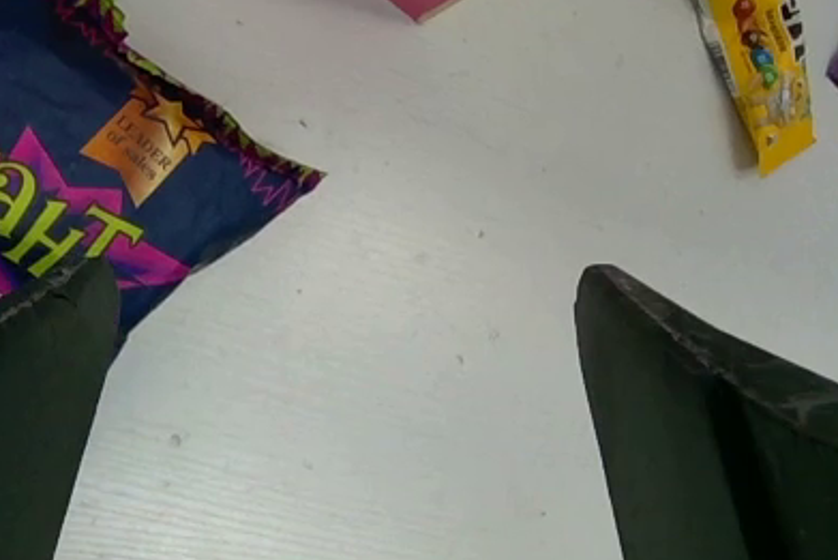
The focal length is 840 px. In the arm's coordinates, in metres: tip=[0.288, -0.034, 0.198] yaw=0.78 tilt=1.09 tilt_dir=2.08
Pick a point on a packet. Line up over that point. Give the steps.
Packet: pixel (749, 33)
Going straight down, the gripper lands at: (164, 292)
Gap right in the picture ≈ 0.299 m
Gap up in the picture ≈ 0.135 m
Picture right, in the arm's axes = (cos(yaw), sin(yaw)) = (cos(0.78), sin(0.78)) = (0.711, 0.703)
Picture up, in the arm's axes = (-sin(yaw), cos(yaw)) = (-0.703, 0.711)
Move = gap right × picture right + gap up × picture up = 0.299 × (0.711, 0.703) + 0.135 × (-0.703, 0.711) = (0.118, 0.306) m
New position = tip + move = (0.288, -0.034) + (0.118, 0.306) = (0.406, 0.272) m
Length of the move = √(0.118² + 0.306²) = 0.328 m
Already lined up (within 0.02 m)? 0.328 ≥ 0.02, so no
